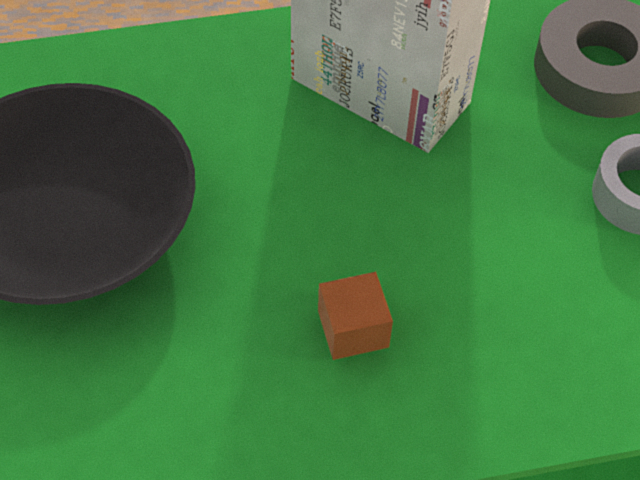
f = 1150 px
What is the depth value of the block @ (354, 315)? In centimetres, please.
49.4 centimetres
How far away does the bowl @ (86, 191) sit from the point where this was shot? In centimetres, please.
55.6 centimetres
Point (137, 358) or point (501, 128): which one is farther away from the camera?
Point (501, 128)
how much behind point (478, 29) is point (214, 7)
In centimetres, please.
178.4 centimetres
